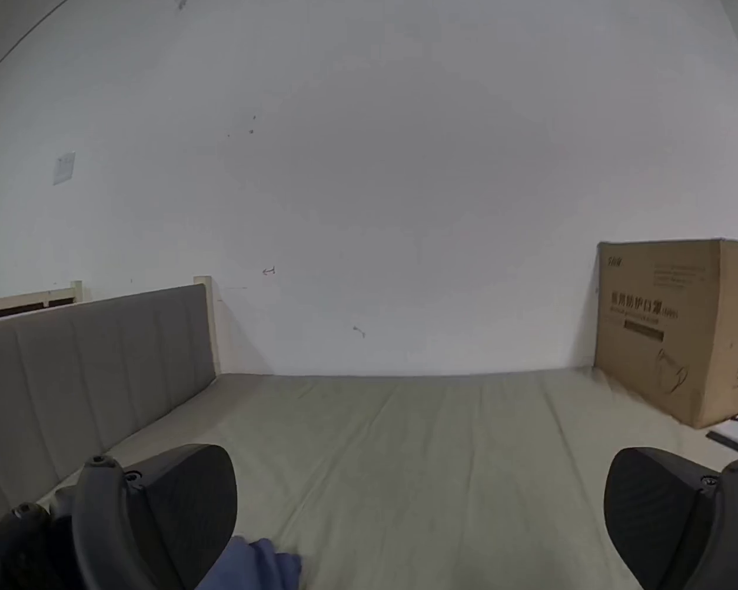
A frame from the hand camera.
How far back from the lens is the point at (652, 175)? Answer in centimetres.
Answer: 98.1 centimetres
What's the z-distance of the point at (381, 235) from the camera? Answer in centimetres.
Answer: 115.2 centimetres
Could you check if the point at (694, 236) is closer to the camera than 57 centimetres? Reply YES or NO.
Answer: NO
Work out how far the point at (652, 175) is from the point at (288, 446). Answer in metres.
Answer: 1.623 metres
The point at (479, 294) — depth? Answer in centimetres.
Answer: 113.7 centimetres
